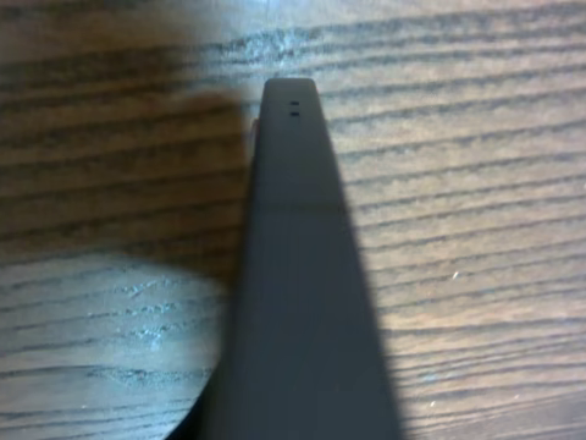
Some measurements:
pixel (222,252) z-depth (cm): 10.3
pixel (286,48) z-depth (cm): 8.9
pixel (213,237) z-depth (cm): 10.0
